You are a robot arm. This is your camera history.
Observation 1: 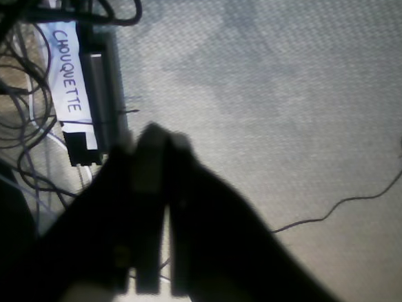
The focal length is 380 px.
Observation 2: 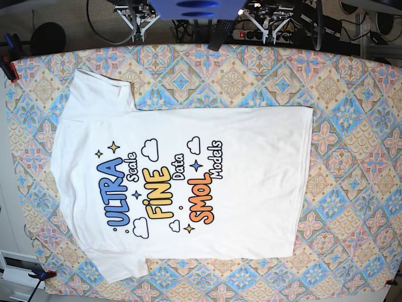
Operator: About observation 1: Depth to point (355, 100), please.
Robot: 73 cm
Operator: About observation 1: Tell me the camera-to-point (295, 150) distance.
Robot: 77 cm
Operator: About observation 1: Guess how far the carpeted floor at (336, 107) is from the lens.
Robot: 73 cm
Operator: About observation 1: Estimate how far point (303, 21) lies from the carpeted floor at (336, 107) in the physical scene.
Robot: 18 cm
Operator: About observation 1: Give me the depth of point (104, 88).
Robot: 63 cm
